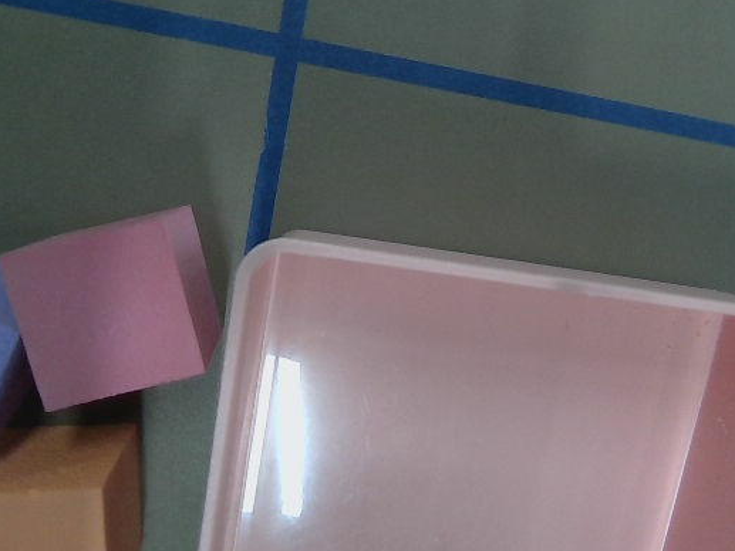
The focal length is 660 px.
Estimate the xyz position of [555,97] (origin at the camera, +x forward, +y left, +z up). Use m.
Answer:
(0.296, -0.085, 0.081)

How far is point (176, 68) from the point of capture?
0.908 ft

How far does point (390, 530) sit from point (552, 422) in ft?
0.316

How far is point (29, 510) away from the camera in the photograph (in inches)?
9.75

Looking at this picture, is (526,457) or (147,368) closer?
(147,368)

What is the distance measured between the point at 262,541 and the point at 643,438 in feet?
0.644

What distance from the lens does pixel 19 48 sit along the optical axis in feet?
0.881

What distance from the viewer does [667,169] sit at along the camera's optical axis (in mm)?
308

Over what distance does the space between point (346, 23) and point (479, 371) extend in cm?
17.1

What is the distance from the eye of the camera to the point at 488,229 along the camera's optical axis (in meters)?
0.305

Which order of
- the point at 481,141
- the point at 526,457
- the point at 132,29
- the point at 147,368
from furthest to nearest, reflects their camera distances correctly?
the point at 526,457 > the point at 481,141 > the point at 132,29 > the point at 147,368

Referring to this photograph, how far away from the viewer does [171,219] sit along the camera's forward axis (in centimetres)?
24.7

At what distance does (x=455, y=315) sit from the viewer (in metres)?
0.309

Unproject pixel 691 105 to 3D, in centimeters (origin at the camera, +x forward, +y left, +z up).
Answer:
(30.4, -15.0, 7.9)

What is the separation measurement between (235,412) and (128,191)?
0.392 ft

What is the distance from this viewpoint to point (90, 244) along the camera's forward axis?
0.229 m

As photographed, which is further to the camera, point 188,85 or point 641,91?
point 641,91

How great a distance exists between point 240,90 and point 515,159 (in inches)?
4.98

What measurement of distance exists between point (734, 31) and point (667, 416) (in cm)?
18.6

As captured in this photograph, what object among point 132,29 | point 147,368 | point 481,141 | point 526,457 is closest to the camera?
point 147,368

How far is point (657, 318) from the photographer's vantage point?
0.321 meters

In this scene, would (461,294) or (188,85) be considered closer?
(188,85)

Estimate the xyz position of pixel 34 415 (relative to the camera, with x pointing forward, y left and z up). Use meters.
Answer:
(0.297, 0.151, -0.064)
